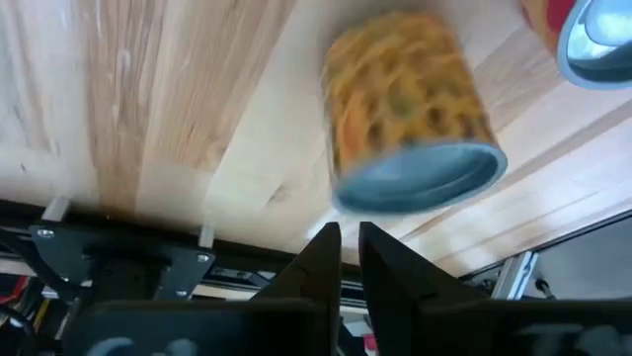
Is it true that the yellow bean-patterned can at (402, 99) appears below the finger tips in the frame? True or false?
False
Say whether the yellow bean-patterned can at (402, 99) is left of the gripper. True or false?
False
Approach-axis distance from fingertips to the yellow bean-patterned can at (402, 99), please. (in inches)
0.6 inches
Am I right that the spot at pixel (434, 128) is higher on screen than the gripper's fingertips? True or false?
True
